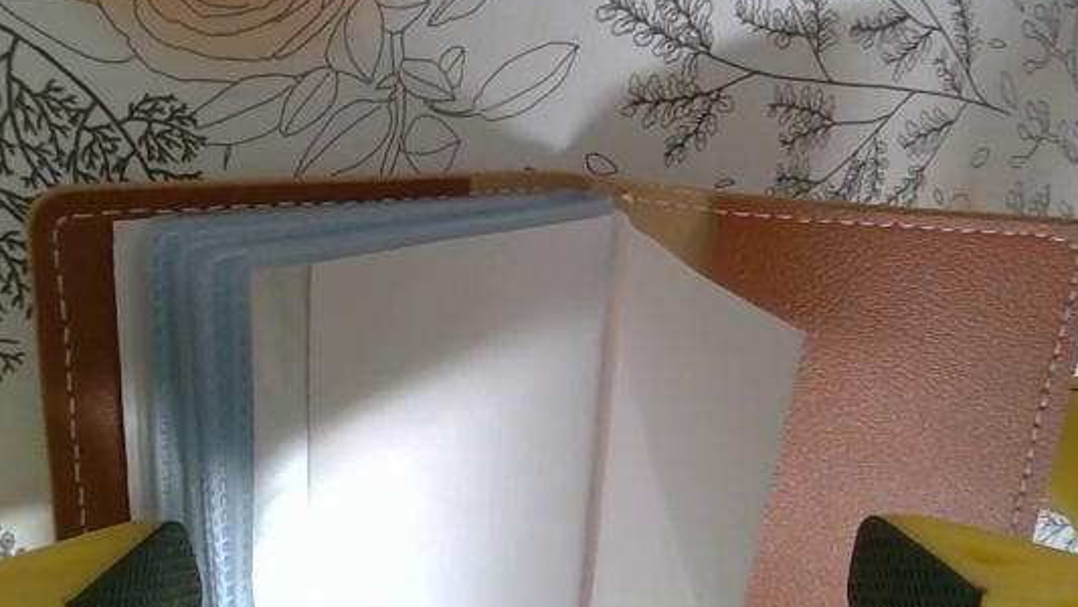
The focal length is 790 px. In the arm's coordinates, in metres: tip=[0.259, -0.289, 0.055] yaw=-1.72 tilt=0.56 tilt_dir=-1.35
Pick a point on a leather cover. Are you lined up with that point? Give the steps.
Leather cover: pixel (943, 320)
Spot straight below the gripper: (453, 484)
Offset right in the picture ≈ 0.072 m
Offset up in the picture ≈ 0.017 m
Picture right, in the arm's axes = (cos(yaw), sin(yaw)) = (cos(-1.72), sin(-1.72)) = (-0.149, -0.989)
Picture up, in the arm's axes = (-sin(yaw), cos(yaw)) = (0.989, -0.149)
Move = offset right × picture right + offset up × picture up = 0.072 × (-0.149, -0.989) + 0.017 × (0.989, -0.149) = (0.006, -0.074) m
Target = tip + move = (0.259, -0.289) + (0.006, -0.074) = (0.265, -0.363) m
Distance to move = √(0.006² + (-0.074)²) = 0.074 m
Lined up (within 0.02 m)? 0.074 ≥ 0.02, so no
